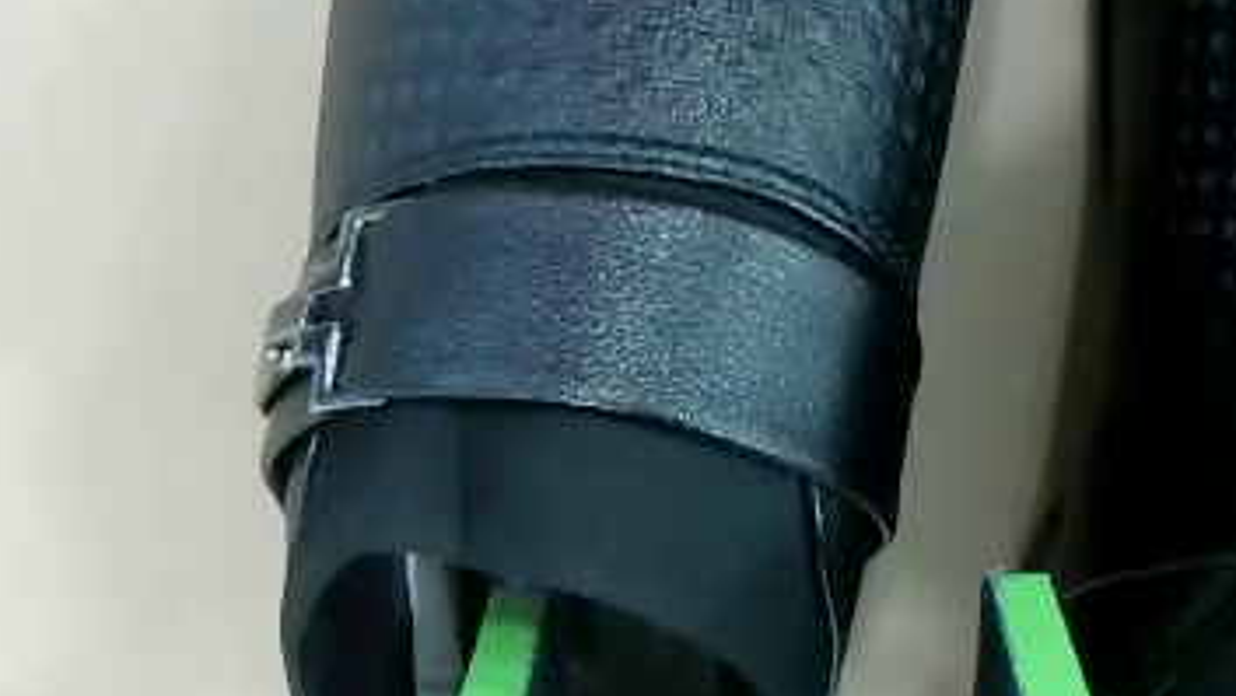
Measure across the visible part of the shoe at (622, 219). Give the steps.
True size: about 7.1 cm
Endpoints: (315, 172), (917, 264)
Apparent size = sqrt((917 - 315)^2 + (264 - 172)^2) = 609 px
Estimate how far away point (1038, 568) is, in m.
0.228
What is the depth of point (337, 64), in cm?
14.7
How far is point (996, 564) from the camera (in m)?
0.231
